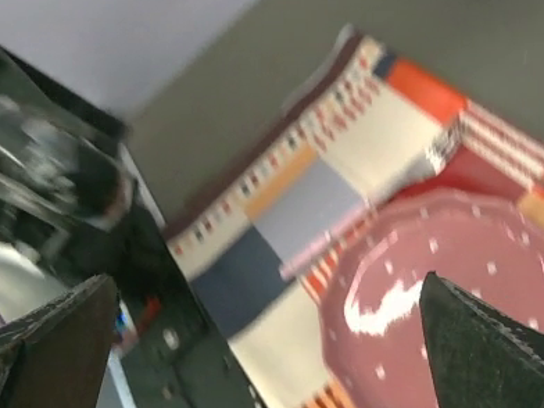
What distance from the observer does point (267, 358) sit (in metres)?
0.484

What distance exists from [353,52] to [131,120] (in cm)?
32.5

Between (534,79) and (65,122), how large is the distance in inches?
16.55

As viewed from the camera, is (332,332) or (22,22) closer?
(332,332)

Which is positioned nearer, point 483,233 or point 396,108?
point 483,233

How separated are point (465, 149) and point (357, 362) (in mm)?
206

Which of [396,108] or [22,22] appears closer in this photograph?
[396,108]

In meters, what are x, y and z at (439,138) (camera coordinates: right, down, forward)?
(0.151, -0.060, 0.490)

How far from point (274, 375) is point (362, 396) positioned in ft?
0.296

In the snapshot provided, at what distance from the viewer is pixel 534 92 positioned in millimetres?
472

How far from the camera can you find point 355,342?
0.441 meters

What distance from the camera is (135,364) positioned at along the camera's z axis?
55.1cm

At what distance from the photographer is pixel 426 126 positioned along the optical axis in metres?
0.502

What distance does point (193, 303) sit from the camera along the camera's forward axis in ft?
1.800

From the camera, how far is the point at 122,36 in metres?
0.732

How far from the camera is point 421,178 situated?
19.10 inches

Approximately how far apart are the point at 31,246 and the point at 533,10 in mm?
485

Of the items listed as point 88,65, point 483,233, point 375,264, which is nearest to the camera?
point 483,233

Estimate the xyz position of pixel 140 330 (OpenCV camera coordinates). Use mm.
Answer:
(-136, 132, 565)

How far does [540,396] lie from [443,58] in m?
0.502

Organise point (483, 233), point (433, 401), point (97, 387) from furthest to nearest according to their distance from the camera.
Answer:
1. point (483, 233)
2. point (433, 401)
3. point (97, 387)

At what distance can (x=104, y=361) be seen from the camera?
0.137 m

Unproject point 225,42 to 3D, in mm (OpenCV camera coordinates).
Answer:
(-61, -211, 717)
